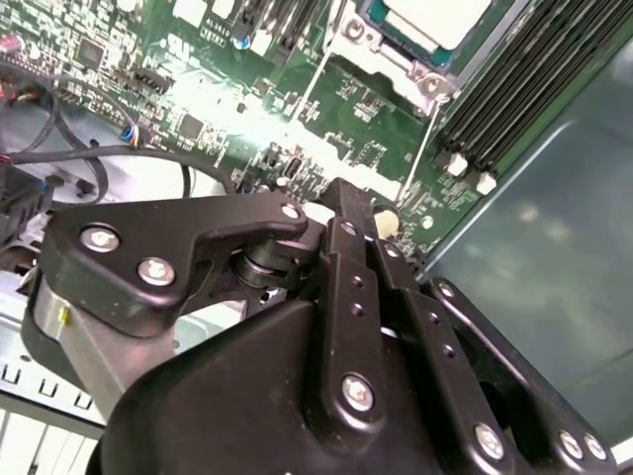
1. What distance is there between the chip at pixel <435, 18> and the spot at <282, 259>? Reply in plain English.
A straight line from the chip at pixel <435, 18> to the spot at <282, 259> would be 0.139 metres long.
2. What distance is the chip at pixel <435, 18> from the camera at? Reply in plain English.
The distance from the camera to the chip at pixel <435, 18> is 0.178 metres.
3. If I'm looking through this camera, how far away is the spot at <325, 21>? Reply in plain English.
Looking through the camera, the spot at <325, 21> is about 0.186 metres away.
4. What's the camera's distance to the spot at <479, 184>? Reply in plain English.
The spot at <479, 184> sits 0.210 metres from the camera.
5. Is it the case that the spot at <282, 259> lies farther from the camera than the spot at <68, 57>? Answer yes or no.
no
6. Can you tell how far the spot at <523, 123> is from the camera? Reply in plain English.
Measured from the camera, the spot at <523, 123> is 0.206 metres away.
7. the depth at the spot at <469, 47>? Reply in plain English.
The camera is separated from the spot at <469, 47> by 0.189 metres.
